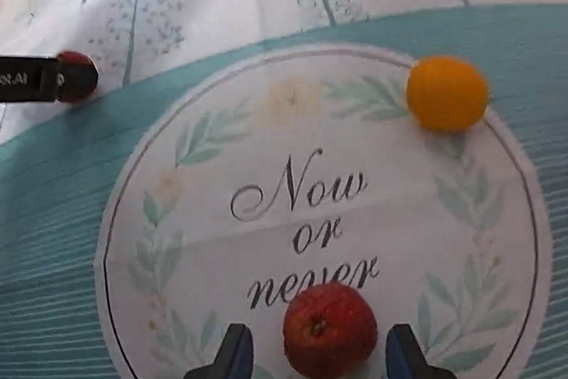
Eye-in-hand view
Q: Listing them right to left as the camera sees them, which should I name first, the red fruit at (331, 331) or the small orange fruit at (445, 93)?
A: The small orange fruit
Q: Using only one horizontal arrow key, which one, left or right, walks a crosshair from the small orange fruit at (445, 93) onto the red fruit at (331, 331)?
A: Left
